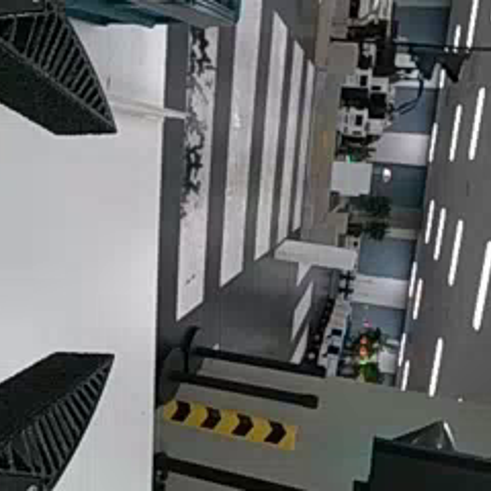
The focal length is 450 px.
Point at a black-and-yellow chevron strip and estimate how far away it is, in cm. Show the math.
Location: (230, 424)
Edges: (164, 407), (295, 440)
Size in the image = √((295 - 164)² + (440 - 407)²) = 135 px
Actual size ≈ 77.5 cm
Distance from the camera = focal length · actual size / size in the image = 450 · 77.5 / 135 = 258.3 cm
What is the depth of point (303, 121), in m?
5.763
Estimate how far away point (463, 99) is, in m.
9.517
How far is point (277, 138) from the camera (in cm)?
448.5
